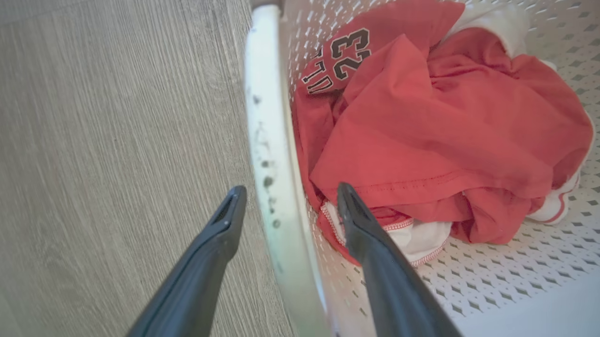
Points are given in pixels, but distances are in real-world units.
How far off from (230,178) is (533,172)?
0.242 meters

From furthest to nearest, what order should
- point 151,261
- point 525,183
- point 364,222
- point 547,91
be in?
point 151,261 → point 547,91 → point 525,183 → point 364,222

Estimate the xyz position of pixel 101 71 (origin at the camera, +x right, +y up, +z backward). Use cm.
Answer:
(-18.5, 8.3, -20.8)

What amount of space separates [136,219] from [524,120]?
1.157 feet

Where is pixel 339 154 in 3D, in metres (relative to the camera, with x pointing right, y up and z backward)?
(0.030, 0.004, -0.167)

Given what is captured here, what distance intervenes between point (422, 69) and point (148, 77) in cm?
23.1

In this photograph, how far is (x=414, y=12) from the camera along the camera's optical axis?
155 mm

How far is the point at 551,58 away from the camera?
19.4 centimetres

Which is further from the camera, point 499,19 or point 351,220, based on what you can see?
point 499,19

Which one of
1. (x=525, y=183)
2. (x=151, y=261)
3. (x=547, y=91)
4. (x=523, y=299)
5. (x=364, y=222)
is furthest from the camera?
(x=151, y=261)

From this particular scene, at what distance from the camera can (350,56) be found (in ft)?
0.546

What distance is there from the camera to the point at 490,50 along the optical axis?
0.177m

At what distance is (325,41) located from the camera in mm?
164

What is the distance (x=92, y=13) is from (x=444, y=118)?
0.317 metres

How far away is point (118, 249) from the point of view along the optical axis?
220mm

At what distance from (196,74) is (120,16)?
0.090 meters

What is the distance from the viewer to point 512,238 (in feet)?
0.589

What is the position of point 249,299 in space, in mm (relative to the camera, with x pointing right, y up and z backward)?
(-52, -148, -238)

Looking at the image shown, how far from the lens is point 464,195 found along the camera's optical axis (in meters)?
0.177

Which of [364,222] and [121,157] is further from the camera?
[121,157]

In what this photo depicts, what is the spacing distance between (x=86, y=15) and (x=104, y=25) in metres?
0.020

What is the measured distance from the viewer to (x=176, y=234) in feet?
0.735

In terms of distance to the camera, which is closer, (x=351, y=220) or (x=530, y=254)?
(x=351, y=220)
